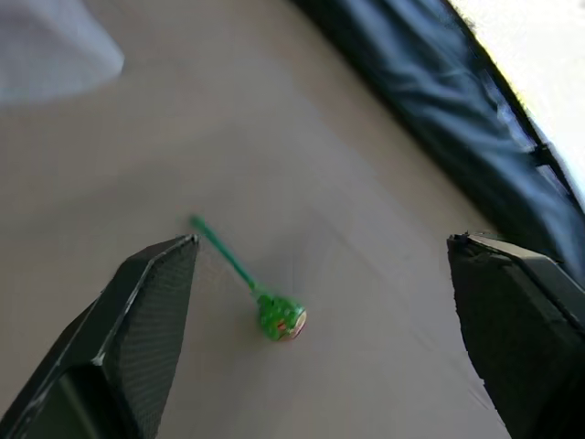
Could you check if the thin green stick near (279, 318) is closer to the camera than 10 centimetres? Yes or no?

No.

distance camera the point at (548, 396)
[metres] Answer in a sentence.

The distance between the lens and the point at (548, 396) is 0.062 metres.

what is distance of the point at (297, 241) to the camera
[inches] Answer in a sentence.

The z-distance from the camera to the point at (297, 241) is 9.7 inches.

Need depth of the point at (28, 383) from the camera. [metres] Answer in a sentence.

The point at (28, 383) appears at a camera distance of 0.057 metres.

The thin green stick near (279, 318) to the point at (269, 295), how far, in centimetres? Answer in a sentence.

The segment joining the thin green stick near (279, 318) and the point at (269, 295) has a length of 2.2 centimetres.

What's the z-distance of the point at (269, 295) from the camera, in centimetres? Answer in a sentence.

The point at (269, 295) is at a depth of 20.8 centimetres.

